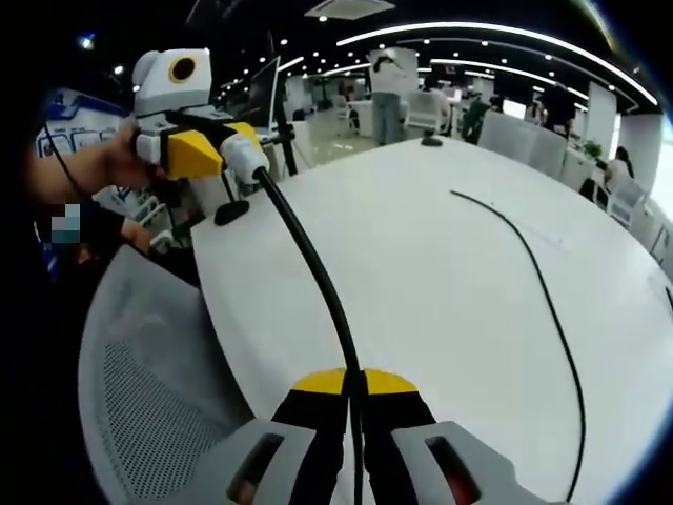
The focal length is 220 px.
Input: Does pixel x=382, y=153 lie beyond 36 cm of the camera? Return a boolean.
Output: True
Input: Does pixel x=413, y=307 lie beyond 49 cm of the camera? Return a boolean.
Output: False
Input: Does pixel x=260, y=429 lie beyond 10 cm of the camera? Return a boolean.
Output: False
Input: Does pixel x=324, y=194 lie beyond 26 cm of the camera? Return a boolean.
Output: True
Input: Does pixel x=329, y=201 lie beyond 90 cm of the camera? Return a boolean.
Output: False
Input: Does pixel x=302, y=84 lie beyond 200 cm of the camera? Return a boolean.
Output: True
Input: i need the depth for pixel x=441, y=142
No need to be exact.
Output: Approx. 80 cm
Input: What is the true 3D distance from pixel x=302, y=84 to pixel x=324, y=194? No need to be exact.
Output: Approx. 560 cm
